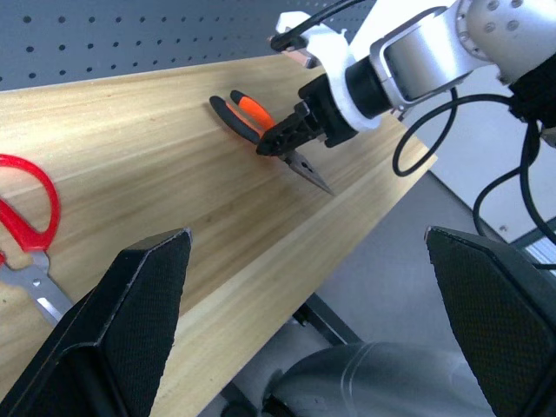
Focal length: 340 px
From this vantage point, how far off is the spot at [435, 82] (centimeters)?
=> 24.7
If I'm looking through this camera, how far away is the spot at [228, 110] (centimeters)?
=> 37.1
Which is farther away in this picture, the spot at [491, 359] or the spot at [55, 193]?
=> spot at [55, 193]
